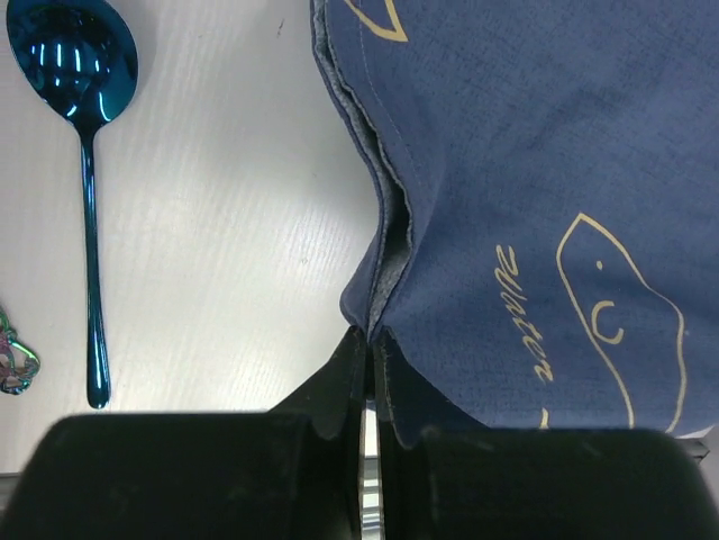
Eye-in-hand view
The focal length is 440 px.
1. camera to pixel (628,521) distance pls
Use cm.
2.8 cm
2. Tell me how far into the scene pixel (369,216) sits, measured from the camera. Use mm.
250 mm
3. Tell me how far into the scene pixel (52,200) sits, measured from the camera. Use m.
0.188 m
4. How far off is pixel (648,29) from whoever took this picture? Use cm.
23.3 cm
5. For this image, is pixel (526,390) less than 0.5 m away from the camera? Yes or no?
yes
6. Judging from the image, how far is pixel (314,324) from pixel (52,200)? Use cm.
15.0 cm
